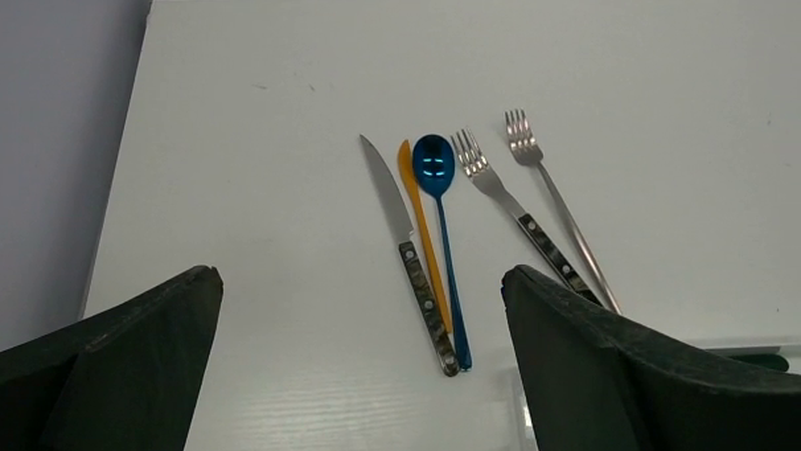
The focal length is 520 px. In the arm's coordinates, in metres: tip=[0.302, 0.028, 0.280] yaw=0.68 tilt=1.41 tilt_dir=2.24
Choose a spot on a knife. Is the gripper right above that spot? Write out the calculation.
Knife: pixel (387, 189)
Where the gripper would land: (373, 417)
Error right in the image ~ 0.014 m
Error up in the image ~ 0.195 m
Image right, in the arm's axes = (cos(yaw), sin(yaw)) = (cos(0.68), sin(0.68)) = (0.778, 0.629)
Image up, in the arm's axes = (-sin(yaw), cos(yaw)) = (-0.629, 0.778)
Move = error right * image right + error up * image up = 0.014 * (0.778, 0.629) + 0.195 * (-0.629, 0.778) = (-0.112, 0.161) m
Target = tip + move = (0.302, 0.028) + (-0.112, 0.161) = (0.190, 0.189) m
Length of the move = sqrt((-0.112)**2 + 0.161**2) = 0.196 m
Lined up (within 0.02 m)? 0.196 >= 0.02, so no
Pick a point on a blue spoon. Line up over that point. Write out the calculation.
Blue spoon: pixel (432, 152)
Where the gripper would land: (373, 417)
Error right in the image ~ 0.054 m
Error up in the image ~ 0.220 m
Image right, in the arm's axes = (cos(yaw), sin(yaw)) = (cos(0.68), sin(0.68)) = (0.778, 0.629)
Image up, in the arm's axes = (-sin(yaw), cos(yaw)) = (-0.629, 0.778)
Move = error right * image right + error up * image up = 0.054 * (0.778, 0.629) + 0.220 * (-0.629, 0.778) = (-0.096, 0.205) m
Target = tip + move = (0.302, 0.028) + (-0.096, 0.205) = (0.206, 0.233) m
Length of the move = sqrt((-0.096)**2 + 0.205**2) = 0.226 m
Lined up already (within 0.02 m)? 0.226 >= 0.02, so no
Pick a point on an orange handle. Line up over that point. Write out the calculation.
Orange handle: pixel (406, 159)
Where the gripper would land: (373, 417)
Error right in the image ~ 0.031 m
Error up in the image ~ 0.226 m
Image right, in the arm's axes = (cos(yaw), sin(yaw)) = (cos(0.68), sin(0.68)) = (0.778, 0.629)
Image up, in the arm's axes = (-sin(yaw), cos(yaw)) = (-0.629, 0.778)
Move = error right * image right + error up * image up = 0.031 * (0.778, 0.629) + 0.226 * (-0.629, 0.778) = (-0.118, 0.195) m
Target = tip + move = (0.302, 0.028) + (-0.118, 0.195) = (0.184, 0.223) m
Length of the move = sqrt((-0.118)**2 + 0.195**2) = 0.228 m
Lined up already (within 0.02 m)? 0.228 >= 0.02, so no
